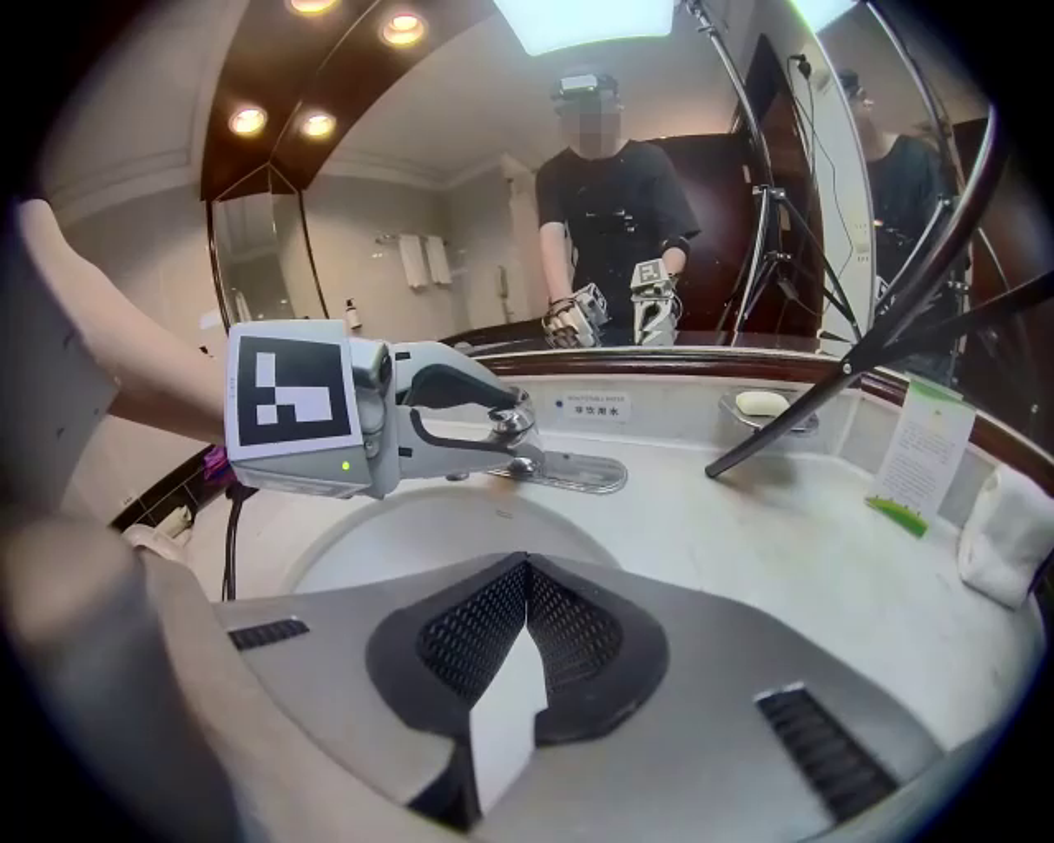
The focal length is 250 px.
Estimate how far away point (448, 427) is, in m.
0.507
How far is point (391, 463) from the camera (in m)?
0.141
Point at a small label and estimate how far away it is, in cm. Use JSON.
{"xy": [610, 409], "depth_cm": 34.3}
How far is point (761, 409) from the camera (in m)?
0.201
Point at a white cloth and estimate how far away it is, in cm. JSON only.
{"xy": [412, 252], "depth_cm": 136.0}
